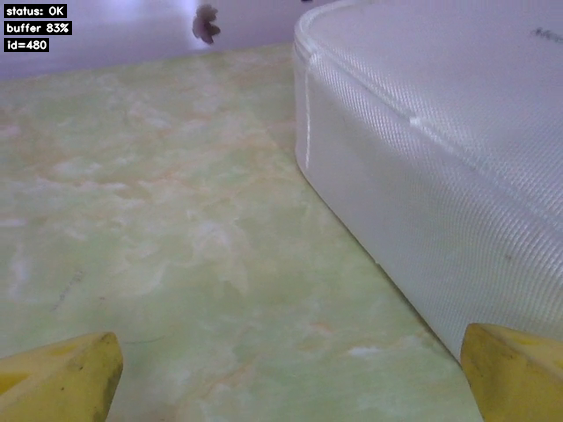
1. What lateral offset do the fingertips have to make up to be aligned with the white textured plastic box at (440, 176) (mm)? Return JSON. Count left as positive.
{"left_mm": -53}
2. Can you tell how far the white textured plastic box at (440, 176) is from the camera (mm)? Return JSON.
{"estimate_mm": 119}
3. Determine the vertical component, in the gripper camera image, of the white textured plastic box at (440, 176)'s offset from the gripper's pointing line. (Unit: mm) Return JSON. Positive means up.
{"up_mm": 33}
